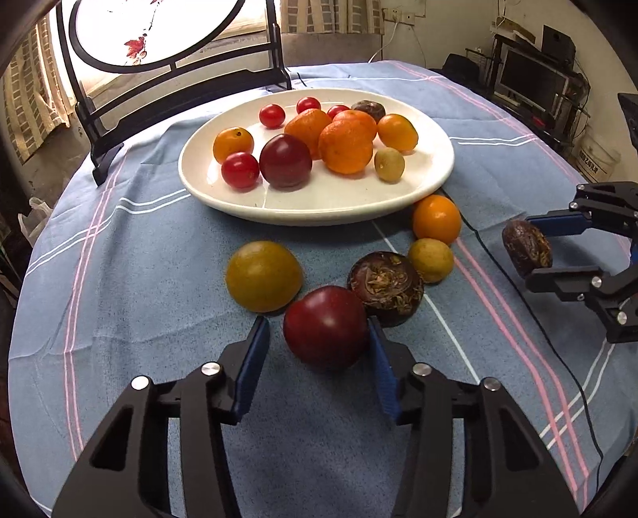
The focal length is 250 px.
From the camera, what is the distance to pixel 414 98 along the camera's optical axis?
1.122ft

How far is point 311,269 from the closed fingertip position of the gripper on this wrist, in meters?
0.035

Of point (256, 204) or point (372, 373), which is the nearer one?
point (372, 373)

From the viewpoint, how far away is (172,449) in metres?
0.084

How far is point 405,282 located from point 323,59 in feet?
3.812

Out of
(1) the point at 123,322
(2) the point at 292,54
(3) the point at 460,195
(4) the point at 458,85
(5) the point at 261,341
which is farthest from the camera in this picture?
(2) the point at 292,54

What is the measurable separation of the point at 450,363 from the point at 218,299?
137 mm

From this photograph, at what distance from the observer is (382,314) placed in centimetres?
11.4

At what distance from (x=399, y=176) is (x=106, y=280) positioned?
0.811 feet

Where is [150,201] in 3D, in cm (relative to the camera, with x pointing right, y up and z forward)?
(-16.9, 6.2, 20.3)

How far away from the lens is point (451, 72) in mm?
798

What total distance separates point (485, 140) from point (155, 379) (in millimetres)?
441

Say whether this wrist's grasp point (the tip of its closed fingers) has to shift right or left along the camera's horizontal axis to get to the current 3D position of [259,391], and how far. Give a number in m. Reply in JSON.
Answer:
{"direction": "left", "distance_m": 0.028}

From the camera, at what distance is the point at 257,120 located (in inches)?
10.14

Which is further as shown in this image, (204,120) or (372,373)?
(204,120)

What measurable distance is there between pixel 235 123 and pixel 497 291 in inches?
12.05

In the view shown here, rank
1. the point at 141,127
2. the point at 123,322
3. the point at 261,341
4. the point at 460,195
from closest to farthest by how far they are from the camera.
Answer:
the point at 261,341 → the point at 123,322 → the point at 460,195 → the point at 141,127

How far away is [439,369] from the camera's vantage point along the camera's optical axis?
4.26 inches

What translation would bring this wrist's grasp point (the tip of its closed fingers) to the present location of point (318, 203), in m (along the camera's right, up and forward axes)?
(0.002, 0.077, 0.043)

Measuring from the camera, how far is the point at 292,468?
0.084 metres

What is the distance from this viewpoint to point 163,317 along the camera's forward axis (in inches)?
5.16

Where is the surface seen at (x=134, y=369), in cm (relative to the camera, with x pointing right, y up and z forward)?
(-11.1, -6.5, 10.9)

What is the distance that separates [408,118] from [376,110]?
1.52 inches

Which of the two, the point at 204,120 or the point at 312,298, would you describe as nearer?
the point at 312,298

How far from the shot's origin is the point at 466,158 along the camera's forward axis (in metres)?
0.219

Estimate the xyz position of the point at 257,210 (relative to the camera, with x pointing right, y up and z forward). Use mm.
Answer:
(-32, 29, 131)

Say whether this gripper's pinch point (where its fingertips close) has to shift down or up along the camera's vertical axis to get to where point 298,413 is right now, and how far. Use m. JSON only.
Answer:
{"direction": "down", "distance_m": 0.037}
